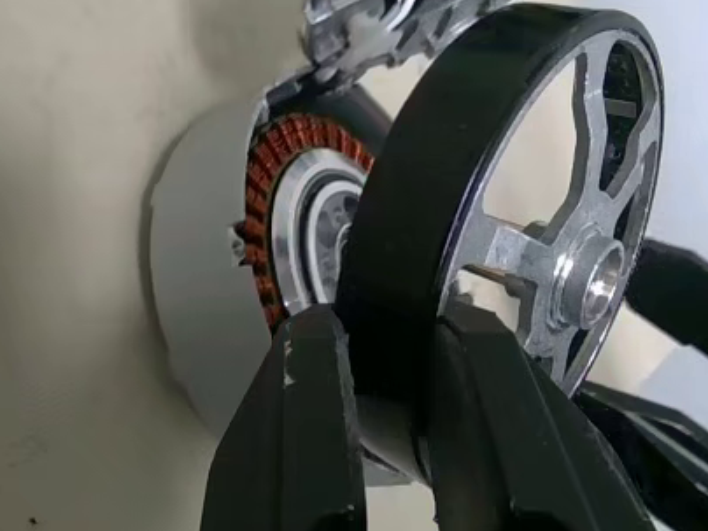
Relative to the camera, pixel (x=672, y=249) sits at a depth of 229 mm.
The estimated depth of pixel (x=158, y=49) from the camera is 145 mm.
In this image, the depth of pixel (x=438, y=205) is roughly 89 mm.
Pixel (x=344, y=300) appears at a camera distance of 95 mm.
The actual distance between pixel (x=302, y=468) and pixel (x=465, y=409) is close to 19 mm.
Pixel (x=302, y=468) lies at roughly 65 mm from the camera.
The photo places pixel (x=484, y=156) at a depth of 89 mm.
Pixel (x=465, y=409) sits 74 mm from the camera.
